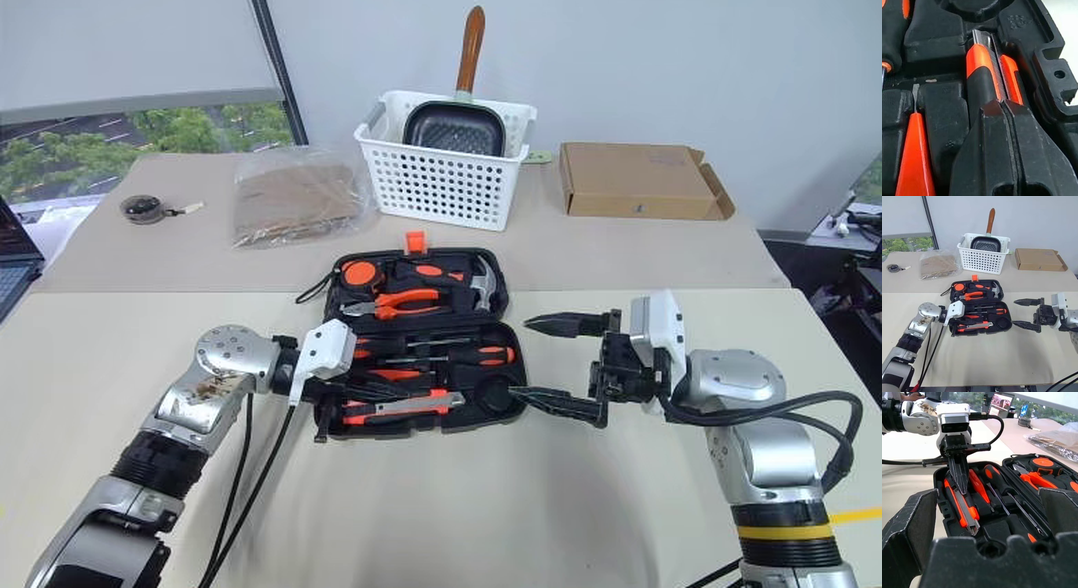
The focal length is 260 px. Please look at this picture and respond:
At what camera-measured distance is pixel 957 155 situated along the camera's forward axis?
0.067 metres

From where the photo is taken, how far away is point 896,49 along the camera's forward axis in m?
0.147

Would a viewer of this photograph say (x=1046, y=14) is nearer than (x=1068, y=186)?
No

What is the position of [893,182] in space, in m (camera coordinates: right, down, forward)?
(-0.035, 0.034, 0.105)

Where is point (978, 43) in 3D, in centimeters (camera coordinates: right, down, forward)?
(-0.1, -3.0, 14.4)

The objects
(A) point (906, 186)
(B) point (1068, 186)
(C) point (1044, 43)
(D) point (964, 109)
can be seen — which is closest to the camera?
(B) point (1068, 186)

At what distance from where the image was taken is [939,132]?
0.112 m

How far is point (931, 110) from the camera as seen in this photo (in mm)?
120

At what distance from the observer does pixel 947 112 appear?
118 millimetres

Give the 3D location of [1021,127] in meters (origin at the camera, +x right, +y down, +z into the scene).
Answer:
(0.011, 0.008, 0.071)

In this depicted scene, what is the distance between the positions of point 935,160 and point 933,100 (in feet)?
0.097

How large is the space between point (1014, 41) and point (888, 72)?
2.87 inches

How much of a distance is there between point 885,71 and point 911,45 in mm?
20

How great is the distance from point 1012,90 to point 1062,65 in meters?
0.028

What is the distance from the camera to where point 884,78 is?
0.460ft

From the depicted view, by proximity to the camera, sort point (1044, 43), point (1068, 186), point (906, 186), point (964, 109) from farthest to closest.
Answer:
point (1044, 43), point (964, 109), point (906, 186), point (1068, 186)

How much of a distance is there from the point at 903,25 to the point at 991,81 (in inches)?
3.11

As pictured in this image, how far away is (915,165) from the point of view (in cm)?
10.4

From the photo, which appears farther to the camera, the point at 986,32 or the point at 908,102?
the point at 986,32

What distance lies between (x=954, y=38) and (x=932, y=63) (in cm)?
2.0

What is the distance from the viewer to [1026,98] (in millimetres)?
130

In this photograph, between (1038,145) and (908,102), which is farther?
(908,102)

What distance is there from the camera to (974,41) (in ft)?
0.485
